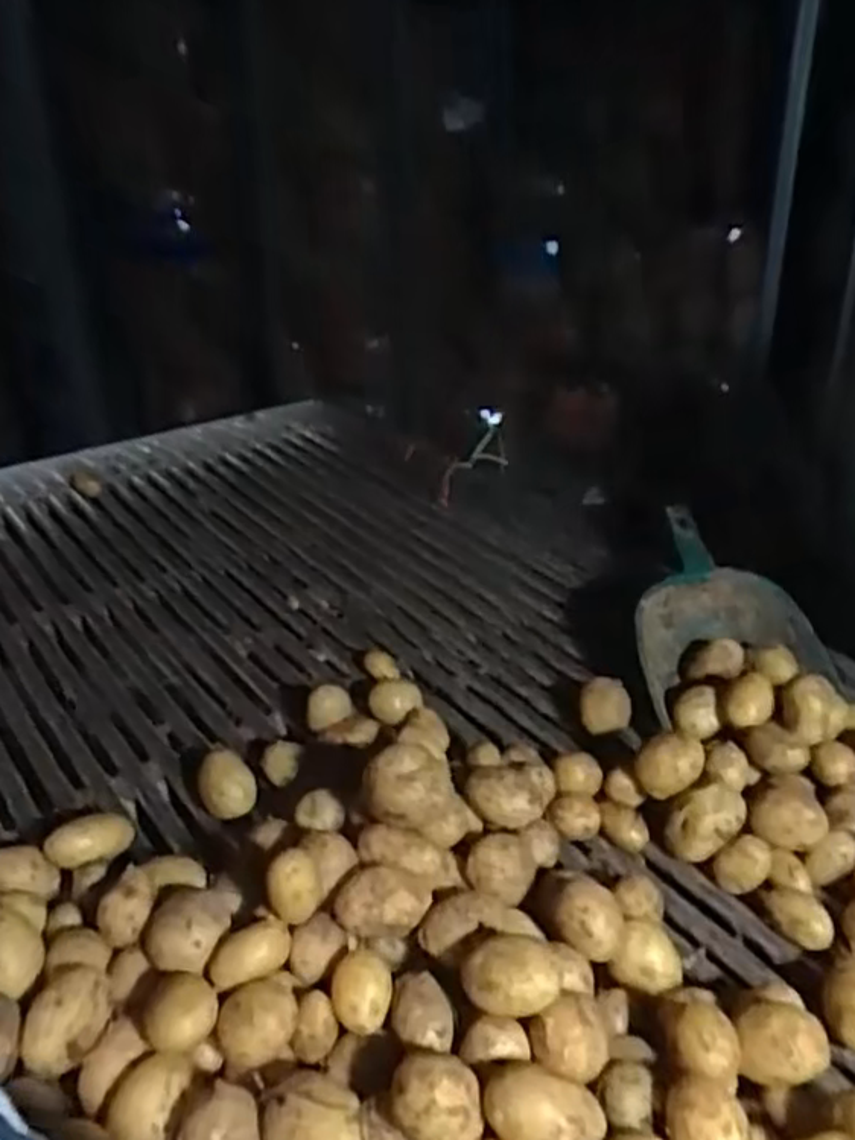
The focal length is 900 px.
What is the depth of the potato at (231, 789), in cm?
76.3
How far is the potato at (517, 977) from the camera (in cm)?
53.8
